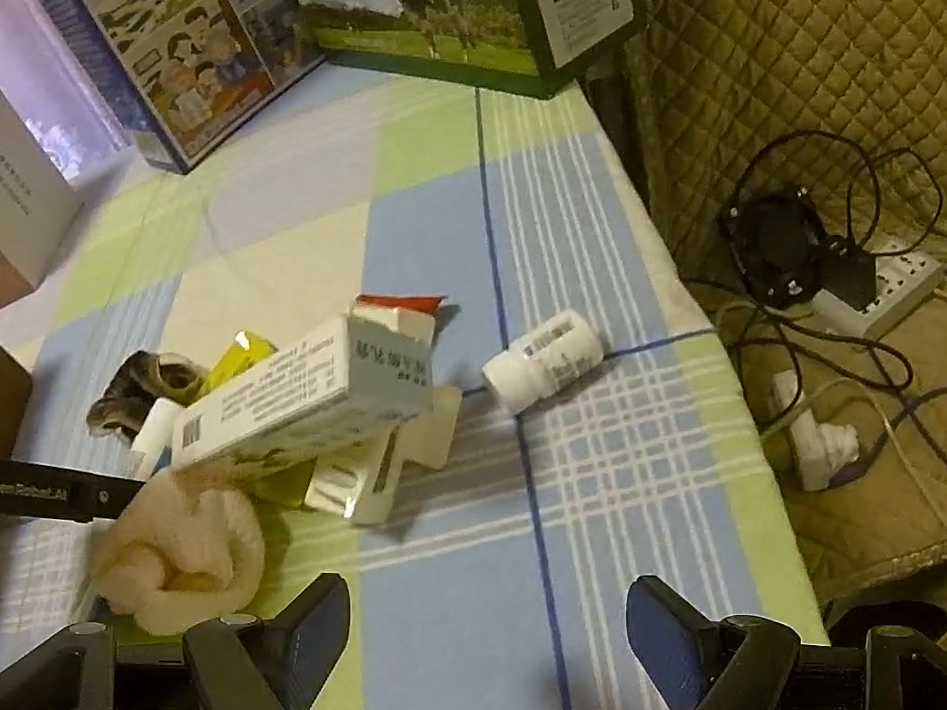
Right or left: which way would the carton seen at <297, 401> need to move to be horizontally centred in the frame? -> right
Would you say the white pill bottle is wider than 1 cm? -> Yes.
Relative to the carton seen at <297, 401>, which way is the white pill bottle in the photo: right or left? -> right
